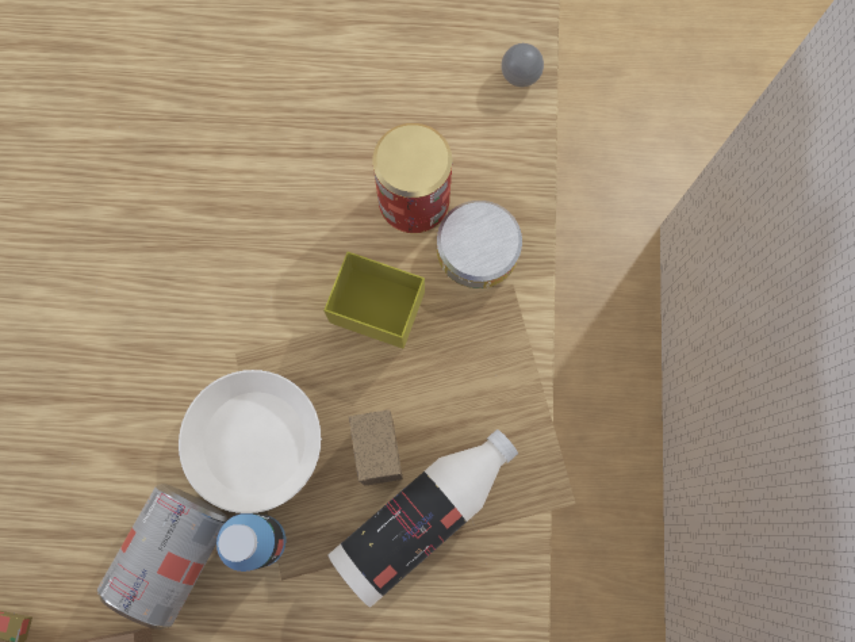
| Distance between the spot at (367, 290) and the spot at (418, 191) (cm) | 13.6 |
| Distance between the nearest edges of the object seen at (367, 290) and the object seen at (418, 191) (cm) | 5.2 |
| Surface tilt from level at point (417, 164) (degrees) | 0 |
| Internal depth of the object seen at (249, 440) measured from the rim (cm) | 2.2 |
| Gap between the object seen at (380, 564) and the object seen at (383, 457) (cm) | 0.9 |
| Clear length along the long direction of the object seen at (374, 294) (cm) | 7.7 |
